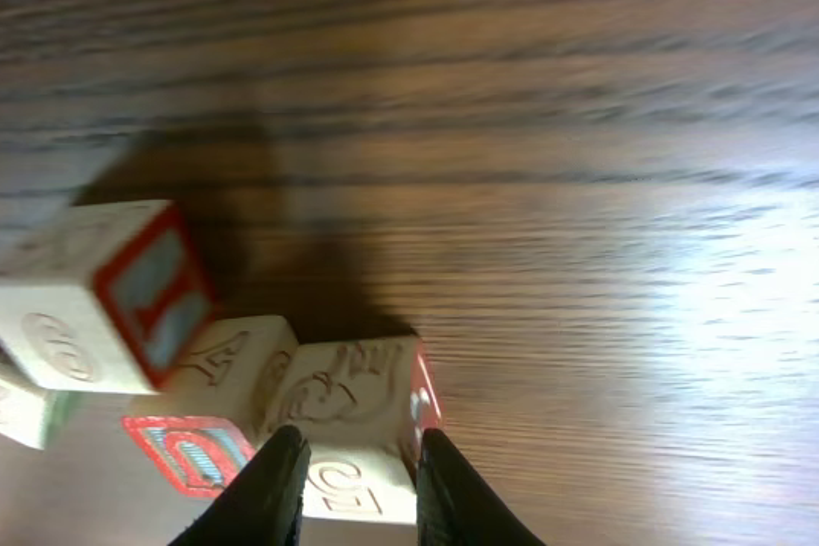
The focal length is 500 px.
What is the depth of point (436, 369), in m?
0.118
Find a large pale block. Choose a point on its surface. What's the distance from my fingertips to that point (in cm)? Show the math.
Where the fingertips would meet: at (356, 451), depth ~ 9.5 cm
Large pale block: at (92, 302), depth ~ 8.6 cm
Forward = object depth - fingertip depth = 8.6 - 9.5 = -0.9 cm
Right of the fingertips ~ -4.6 cm
Down from the fingertips ~ -2.9 cm
Total distance = sqrt(forward**2 + right**2 + down**2) = sqrt((-0.9)**2 + (-4.6)**2 + (-2.9)**2) = 5.5 cm
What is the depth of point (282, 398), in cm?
10.7
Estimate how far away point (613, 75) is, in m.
0.074
